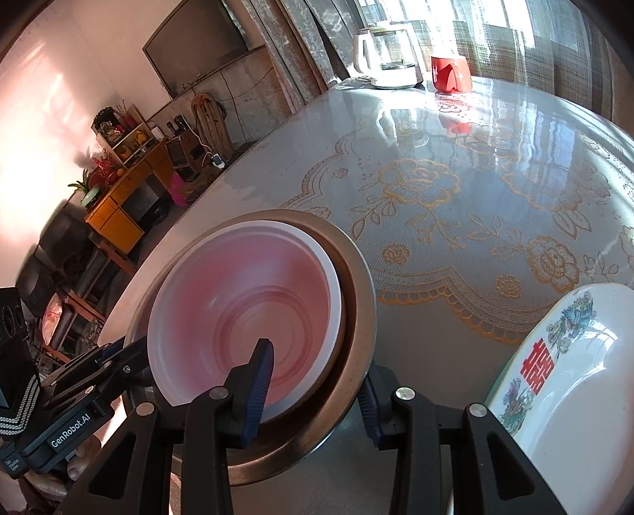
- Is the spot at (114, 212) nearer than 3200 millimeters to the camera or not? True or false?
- True.
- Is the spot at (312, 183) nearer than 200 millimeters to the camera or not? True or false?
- False.
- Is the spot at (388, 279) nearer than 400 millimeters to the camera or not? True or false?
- True.
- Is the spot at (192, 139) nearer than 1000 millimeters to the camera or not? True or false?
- False.
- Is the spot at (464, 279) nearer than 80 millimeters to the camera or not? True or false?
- False.
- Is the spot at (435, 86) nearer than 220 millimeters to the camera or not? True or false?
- False.
